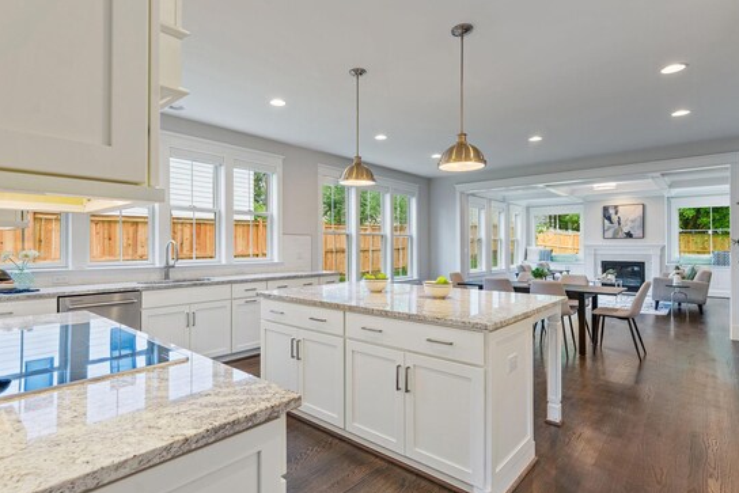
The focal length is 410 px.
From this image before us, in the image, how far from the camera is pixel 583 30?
8.68 feet

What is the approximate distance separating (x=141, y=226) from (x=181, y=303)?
3.50ft

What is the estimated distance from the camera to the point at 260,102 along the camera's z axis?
390cm

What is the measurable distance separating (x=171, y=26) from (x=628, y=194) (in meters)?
11.1

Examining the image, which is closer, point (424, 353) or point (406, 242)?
point (424, 353)

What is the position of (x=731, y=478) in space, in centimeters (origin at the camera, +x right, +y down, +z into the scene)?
(190, 122, 219)

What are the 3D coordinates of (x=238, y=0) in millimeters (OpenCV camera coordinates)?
(-749, -1400, 2308)

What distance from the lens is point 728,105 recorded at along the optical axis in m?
4.05

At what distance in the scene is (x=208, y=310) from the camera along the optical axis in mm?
4047

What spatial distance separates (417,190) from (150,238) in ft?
16.0

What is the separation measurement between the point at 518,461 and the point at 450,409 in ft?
1.73

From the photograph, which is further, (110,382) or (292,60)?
(292,60)

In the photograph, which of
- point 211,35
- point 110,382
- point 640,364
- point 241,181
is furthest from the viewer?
point 241,181

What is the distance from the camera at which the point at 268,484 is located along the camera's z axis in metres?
0.95

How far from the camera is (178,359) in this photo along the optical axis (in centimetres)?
127

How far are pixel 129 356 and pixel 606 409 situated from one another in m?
3.21

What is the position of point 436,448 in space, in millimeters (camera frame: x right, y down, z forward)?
(342, 1036, 2105)

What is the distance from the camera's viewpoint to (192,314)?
390 cm

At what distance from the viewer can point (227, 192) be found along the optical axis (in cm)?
483

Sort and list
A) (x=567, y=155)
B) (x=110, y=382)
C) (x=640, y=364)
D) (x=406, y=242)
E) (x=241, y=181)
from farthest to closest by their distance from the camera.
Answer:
(x=406, y=242)
(x=567, y=155)
(x=241, y=181)
(x=640, y=364)
(x=110, y=382)

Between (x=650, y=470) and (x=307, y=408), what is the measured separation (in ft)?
6.59

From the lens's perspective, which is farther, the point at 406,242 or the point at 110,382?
the point at 406,242

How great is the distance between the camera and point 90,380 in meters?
1.06
